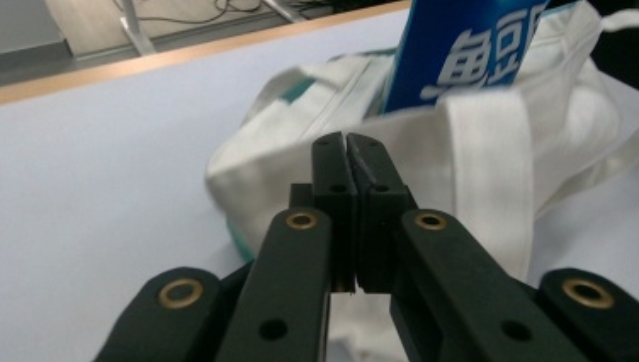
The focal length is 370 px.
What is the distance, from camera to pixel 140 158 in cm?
31.4

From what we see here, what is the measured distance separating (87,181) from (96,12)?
186.6 centimetres

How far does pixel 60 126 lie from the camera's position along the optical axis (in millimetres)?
329

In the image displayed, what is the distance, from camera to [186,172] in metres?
0.310

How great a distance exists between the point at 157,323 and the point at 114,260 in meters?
0.229

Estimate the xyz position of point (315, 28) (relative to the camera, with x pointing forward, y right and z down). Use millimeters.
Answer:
(534, -6, -224)

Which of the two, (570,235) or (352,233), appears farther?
(570,235)

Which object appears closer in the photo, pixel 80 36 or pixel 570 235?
pixel 570 235

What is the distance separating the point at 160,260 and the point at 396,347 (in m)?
0.165

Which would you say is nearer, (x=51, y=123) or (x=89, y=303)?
(x=89, y=303)

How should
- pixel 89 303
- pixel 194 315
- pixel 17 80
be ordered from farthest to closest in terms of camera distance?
1. pixel 17 80
2. pixel 89 303
3. pixel 194 315

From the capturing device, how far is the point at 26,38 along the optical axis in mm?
1361

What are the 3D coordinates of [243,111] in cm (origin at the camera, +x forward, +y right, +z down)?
(37.3, -7.7, -7.1)

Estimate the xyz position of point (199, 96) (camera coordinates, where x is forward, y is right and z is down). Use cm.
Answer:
(38.1, -12.5, -8.8)

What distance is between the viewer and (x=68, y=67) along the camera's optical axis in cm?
143.3

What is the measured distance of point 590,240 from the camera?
0.311 metres

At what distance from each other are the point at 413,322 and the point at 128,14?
185.4 cm

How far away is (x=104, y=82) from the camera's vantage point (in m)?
0.379

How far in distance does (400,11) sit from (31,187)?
534mm

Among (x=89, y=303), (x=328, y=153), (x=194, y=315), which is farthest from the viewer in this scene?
(x=89, y=303)

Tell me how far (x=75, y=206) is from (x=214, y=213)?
103 millimetres

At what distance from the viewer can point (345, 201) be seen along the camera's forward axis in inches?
3.31

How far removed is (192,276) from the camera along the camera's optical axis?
6.5 cm
